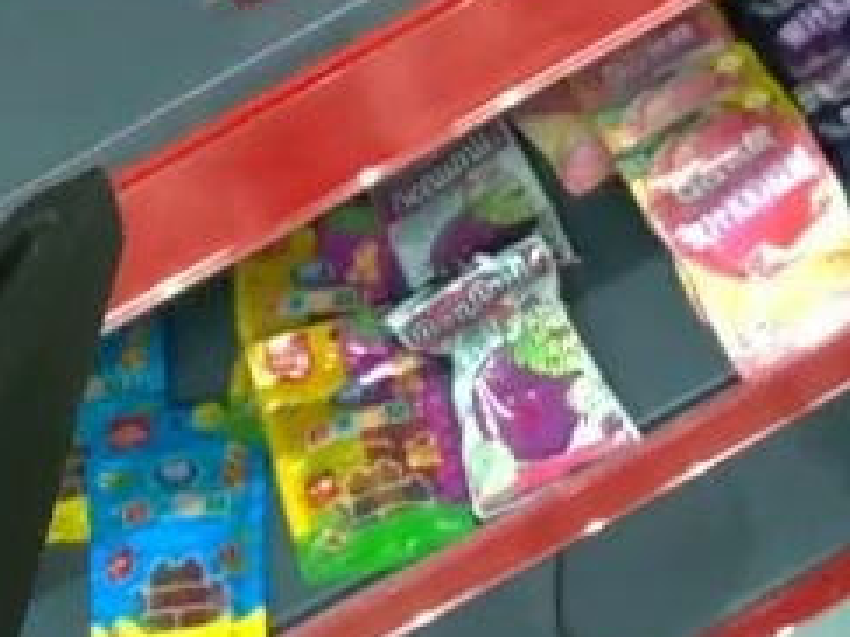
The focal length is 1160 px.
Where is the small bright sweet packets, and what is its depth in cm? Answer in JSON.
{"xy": [522, 320], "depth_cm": 69.4}
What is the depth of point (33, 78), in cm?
34.5
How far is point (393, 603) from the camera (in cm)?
68.6
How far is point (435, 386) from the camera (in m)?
0.711
